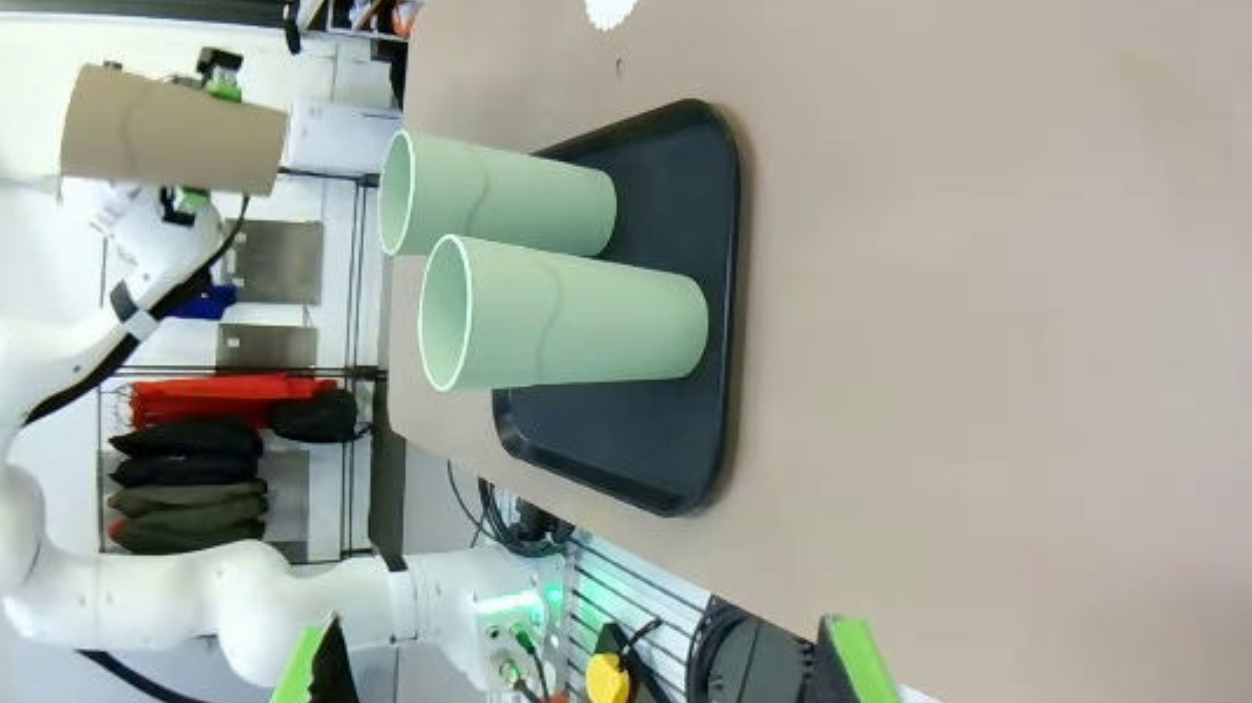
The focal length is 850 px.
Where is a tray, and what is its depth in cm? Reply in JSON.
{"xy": [643, 441], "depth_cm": 57.4}
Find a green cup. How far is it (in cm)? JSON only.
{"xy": [514, 315], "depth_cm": 44.1}
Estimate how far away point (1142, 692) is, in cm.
25.6
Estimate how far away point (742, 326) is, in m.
0.483
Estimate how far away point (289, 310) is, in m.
4.160
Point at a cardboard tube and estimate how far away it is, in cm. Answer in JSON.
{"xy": [132, 127], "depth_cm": 50.9}
